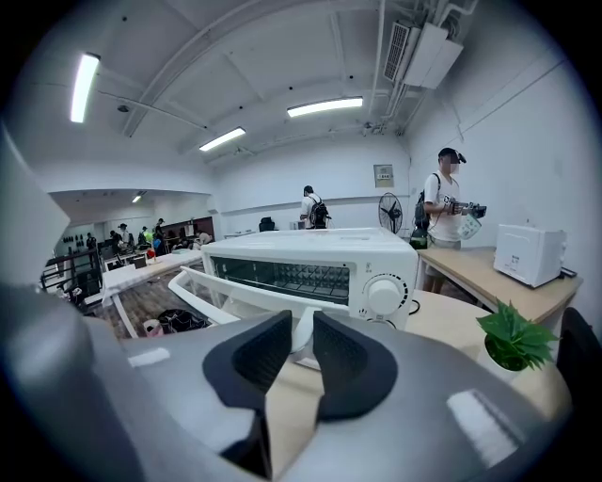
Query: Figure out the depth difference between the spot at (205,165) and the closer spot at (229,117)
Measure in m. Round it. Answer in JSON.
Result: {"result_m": 1.4}
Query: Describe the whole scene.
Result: A gripper with black fingers faces a white toaster oven on a light wooden table, with a green potted plant to the right and another white appliance on a table behind it. The large white room has bright ceiling lights and a standing fan, and two people wearing backpacks stand further back. More people and tables can be seen in the distance on the left.
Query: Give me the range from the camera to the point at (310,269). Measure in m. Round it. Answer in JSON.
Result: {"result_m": 0.5}
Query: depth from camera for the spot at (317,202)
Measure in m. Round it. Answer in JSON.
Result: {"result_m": 2.6}
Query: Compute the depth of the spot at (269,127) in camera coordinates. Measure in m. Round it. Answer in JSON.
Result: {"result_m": 2.9}
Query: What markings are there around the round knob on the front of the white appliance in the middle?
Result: Small dark marks are arranged in an arc around the knob.
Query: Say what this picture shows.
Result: It shows a wide-angle view from a gripper in front of a white toaster oven on a table, in a large white room with people in the background.
